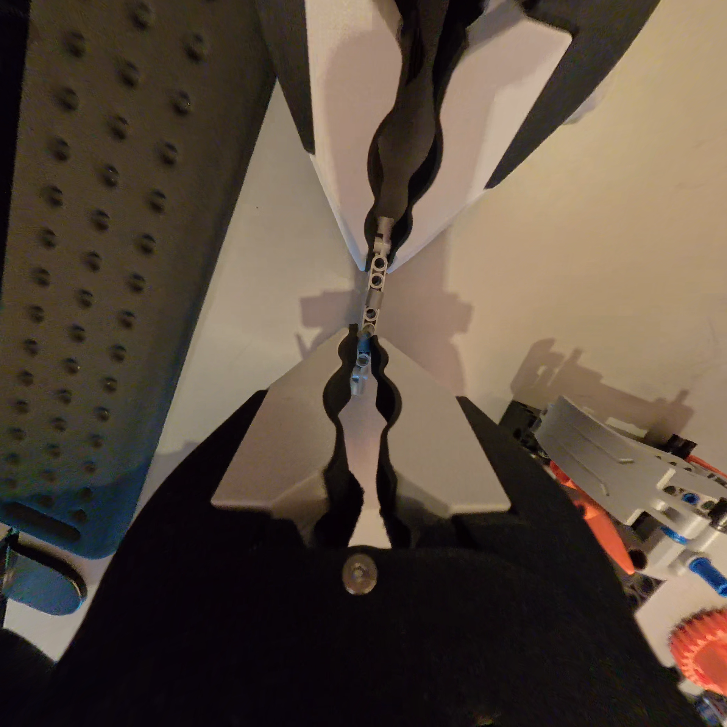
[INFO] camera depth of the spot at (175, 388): 19.9 centimeters
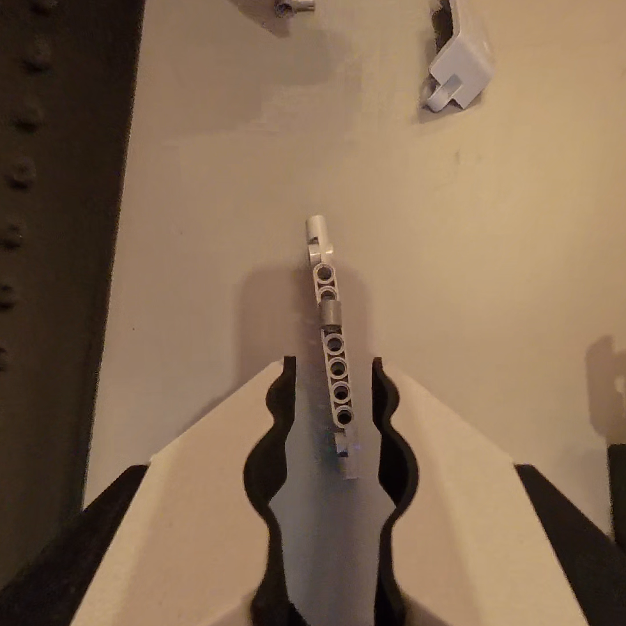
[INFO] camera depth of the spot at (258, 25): 23.2 centimeters
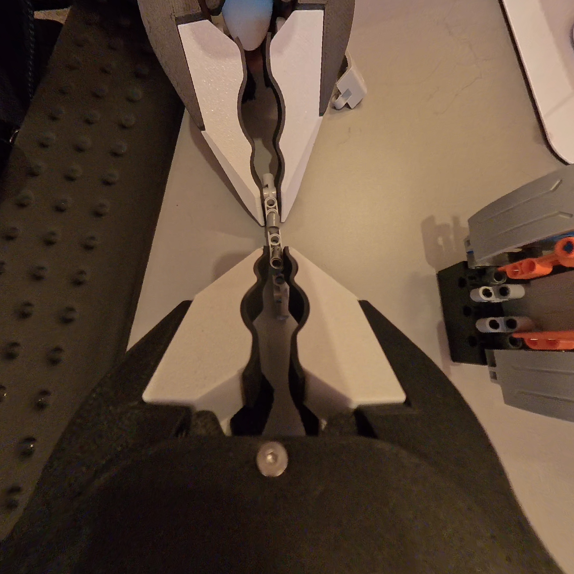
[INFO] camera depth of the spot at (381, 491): 4.8 centimeters
